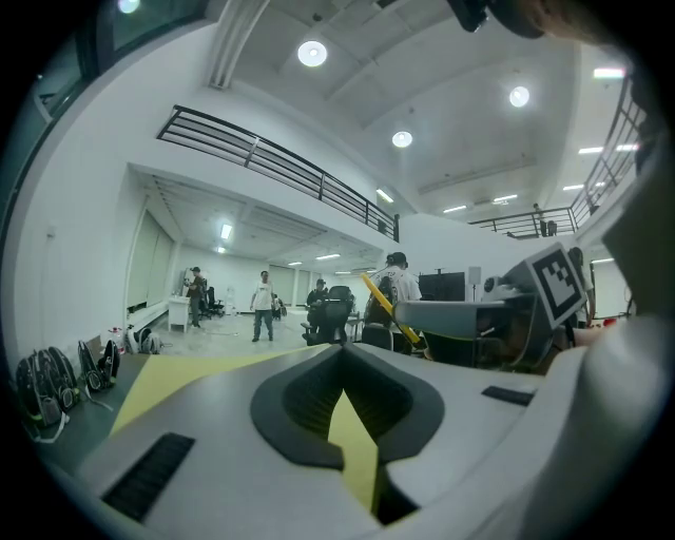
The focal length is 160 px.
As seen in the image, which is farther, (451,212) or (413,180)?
(451,212)

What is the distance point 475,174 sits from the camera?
4.309 m

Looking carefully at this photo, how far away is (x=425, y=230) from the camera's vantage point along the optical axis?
402.2 cm

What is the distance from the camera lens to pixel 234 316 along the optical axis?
16.035 feet

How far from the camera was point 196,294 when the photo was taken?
3.129 metres

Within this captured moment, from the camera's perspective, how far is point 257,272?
5.959 metres

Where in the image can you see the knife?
[385,305]

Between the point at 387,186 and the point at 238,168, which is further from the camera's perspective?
the point at 387,186

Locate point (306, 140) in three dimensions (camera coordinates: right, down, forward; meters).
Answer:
(-0.677, -2.671, 2.777)

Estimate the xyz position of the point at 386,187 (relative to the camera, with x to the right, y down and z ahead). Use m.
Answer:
(1.634, -2.774, 4.983)

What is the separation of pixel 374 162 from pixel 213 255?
20.732 feet

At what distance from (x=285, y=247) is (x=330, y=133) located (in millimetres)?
3192

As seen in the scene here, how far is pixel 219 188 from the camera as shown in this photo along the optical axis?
1.613 meters

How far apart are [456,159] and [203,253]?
9.183 m

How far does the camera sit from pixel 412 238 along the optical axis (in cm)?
428.6

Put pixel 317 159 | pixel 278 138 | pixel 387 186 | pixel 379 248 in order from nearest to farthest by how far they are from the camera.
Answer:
pixel 278 138
pixel 317 159
pixel 379 248
pixel 387 186

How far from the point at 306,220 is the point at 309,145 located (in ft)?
6.045

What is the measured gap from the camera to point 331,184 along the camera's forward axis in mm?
3166
